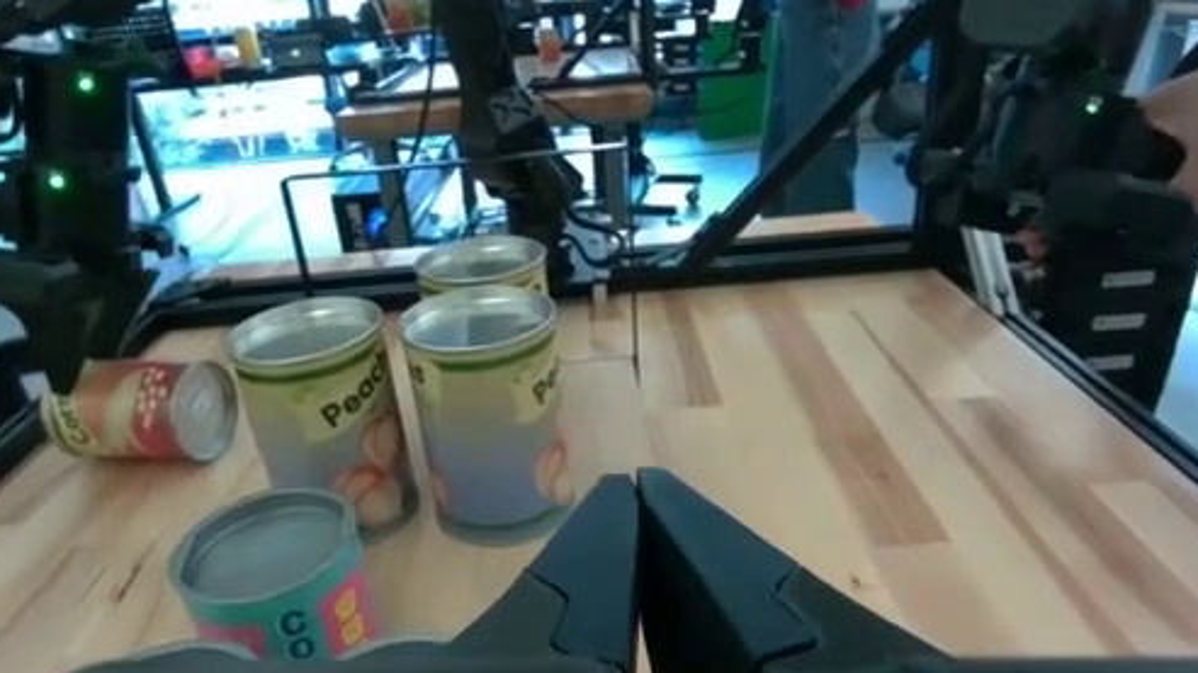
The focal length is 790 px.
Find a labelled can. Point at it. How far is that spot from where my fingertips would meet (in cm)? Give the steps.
Where the fingertips would meet: at (630, 505), depth: about 11.0 cm
Labelled can: at (139, 411), depth: about 49.8 cm
Forward = object depth - fingertip depth = 49.8 - 11.0 = 38.8 cm
Right of the fingertips: about -27.5 cm
Down from the fingertips: about 0.9 cm
Straight-line distance = sqrt(forward^2 + right^2 + down^2) = sqrt(38.8^2 + (-27.5)^2 + 0.9^2) = 47.6 cm
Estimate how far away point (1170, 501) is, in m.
0.408
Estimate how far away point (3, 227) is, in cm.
47.9
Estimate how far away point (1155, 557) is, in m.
0.374
